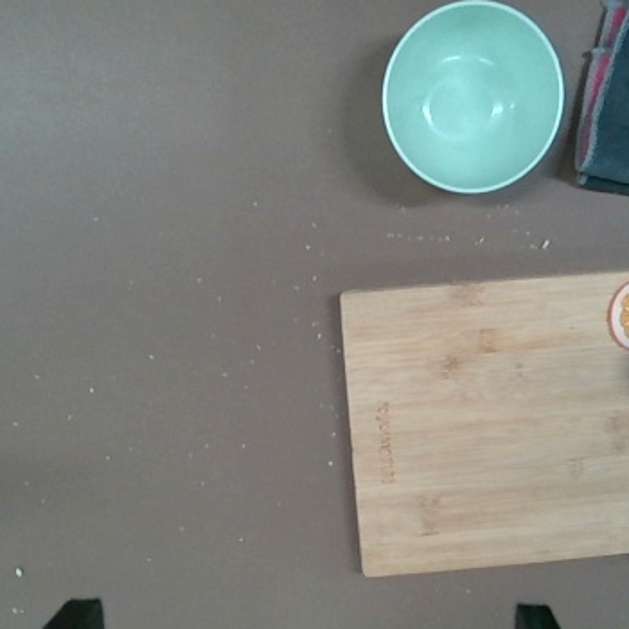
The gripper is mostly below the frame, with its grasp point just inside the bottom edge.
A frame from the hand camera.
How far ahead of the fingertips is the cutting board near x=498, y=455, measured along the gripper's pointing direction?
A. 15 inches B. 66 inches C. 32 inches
A. 15 inches

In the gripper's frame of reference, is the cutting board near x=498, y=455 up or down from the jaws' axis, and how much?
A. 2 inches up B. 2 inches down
B. 2 inches down

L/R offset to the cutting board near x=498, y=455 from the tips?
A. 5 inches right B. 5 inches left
A. 5 inches right

